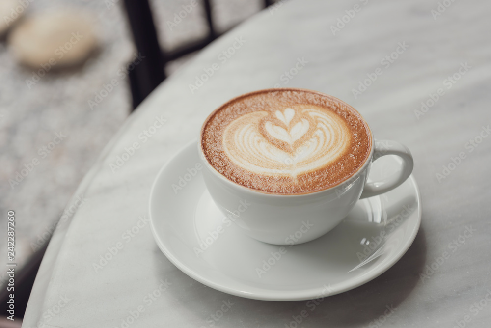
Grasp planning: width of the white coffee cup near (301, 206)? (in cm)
10 centimeters
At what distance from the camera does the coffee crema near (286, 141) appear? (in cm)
39 centimeters
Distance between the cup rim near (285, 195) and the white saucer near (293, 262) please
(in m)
0.05 meters
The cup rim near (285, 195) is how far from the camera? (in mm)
343 millimeters
